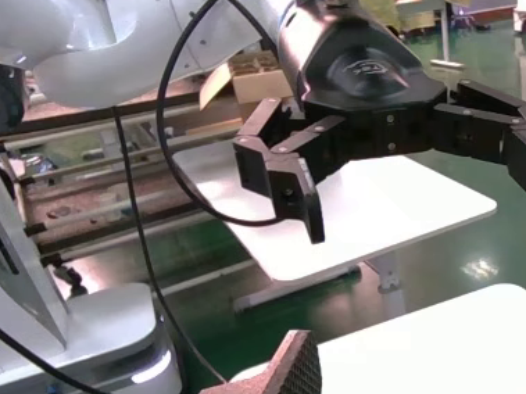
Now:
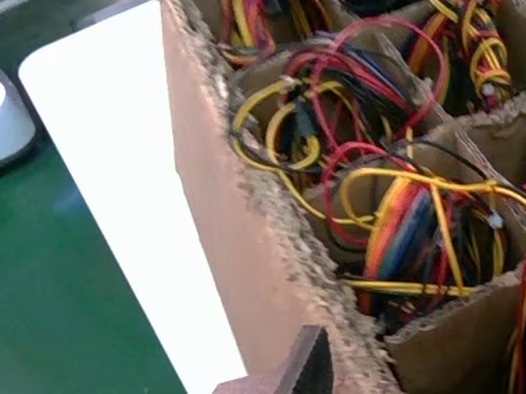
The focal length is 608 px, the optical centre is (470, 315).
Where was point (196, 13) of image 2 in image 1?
out of view
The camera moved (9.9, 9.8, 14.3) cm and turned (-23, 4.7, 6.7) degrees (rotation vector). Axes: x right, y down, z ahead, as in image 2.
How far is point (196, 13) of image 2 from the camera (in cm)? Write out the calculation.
Match in image 1: out of view, so can't triangulate
Estimated depth: about 32.8 cm
